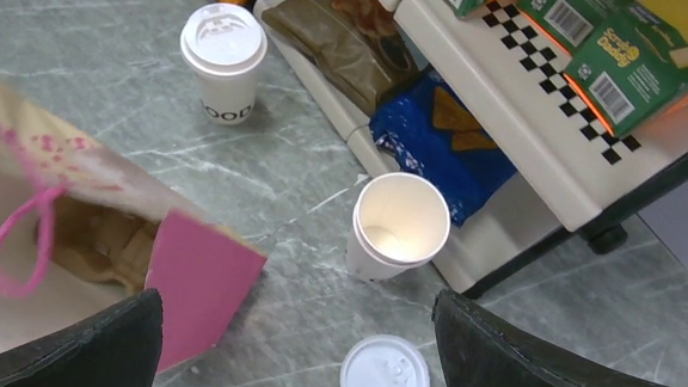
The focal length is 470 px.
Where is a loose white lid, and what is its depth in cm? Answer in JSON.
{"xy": [385, 380], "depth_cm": 49.2}
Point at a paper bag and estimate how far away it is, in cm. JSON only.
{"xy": [103, 227], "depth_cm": 50.8}
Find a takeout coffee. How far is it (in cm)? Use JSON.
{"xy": [225, 57], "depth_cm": 47.3}
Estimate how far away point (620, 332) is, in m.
0.556
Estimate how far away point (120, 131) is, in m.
0.559
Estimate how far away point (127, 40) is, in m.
0.605
